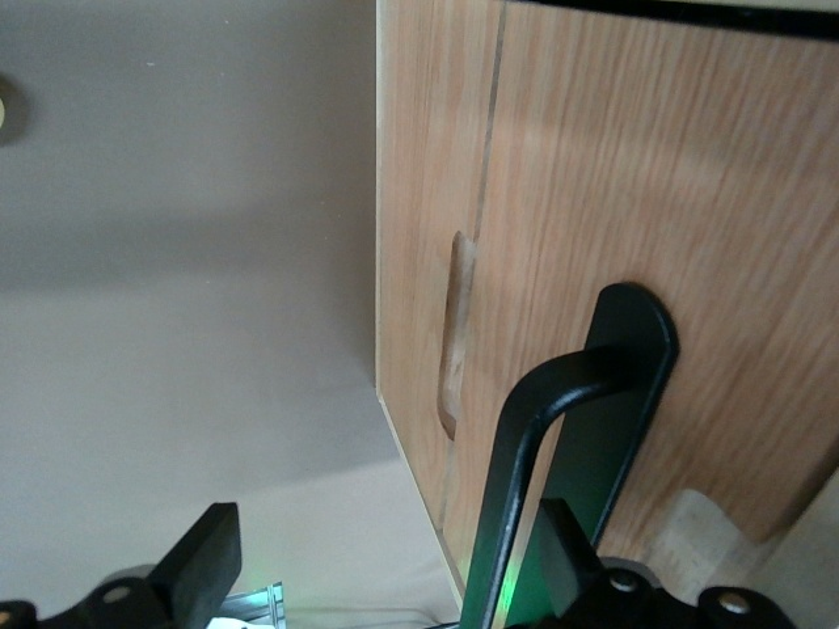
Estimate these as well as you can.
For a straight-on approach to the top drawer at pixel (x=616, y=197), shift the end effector 6.3 centimeters right and 8.9 centimeters up.
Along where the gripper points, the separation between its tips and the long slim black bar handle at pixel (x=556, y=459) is 1.2 centimeters.
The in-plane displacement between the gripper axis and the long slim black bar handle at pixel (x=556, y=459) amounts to 5.8 centimeters right and 0.3 centimeters up.
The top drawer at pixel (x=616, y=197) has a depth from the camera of 13.4 centimeters.
